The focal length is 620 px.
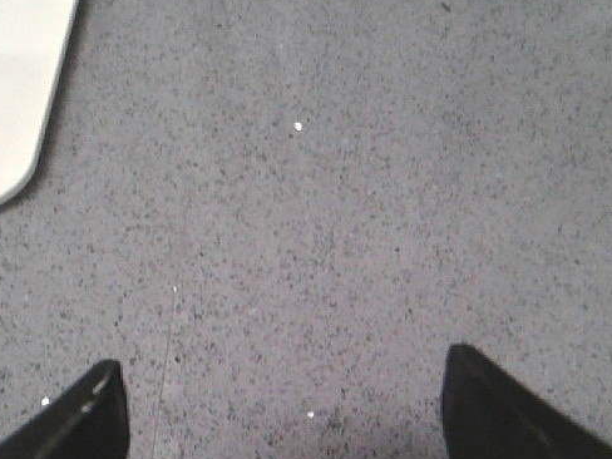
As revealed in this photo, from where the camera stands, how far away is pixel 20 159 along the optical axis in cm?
36.6

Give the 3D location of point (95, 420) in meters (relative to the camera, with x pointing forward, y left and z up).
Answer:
(0.093, 0.032, -0.029)

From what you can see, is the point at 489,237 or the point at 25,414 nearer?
the point at 25,414

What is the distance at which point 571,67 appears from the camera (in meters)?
0.418

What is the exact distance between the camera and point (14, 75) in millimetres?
405

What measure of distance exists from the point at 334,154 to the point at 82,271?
160mm

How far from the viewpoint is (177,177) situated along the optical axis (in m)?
0.364

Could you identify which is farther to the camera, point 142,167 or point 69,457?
point 142,167

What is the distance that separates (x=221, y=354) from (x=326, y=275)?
0.229ft

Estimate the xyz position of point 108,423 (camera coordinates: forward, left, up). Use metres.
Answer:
(0.099, 0.032, -0.031)

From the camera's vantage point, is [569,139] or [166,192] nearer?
[166,192]

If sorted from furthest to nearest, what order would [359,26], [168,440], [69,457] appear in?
[359,26] > [168,440] > [69,457]

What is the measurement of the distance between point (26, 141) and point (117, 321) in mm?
140

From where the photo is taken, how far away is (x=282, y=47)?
0.426m

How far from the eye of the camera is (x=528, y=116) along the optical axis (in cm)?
39.5

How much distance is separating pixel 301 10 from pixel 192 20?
7.9 centimetres

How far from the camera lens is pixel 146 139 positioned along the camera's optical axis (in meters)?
0.379

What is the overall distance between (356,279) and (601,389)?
0.126m

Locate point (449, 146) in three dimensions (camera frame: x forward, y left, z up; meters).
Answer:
(0.380, -0.087, 0.051)

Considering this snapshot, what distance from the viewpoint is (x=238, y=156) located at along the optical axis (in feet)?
1.226

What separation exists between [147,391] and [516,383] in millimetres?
230

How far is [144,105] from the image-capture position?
0.395 m

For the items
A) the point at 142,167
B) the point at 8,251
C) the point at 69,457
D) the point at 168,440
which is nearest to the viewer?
the point at 69,457
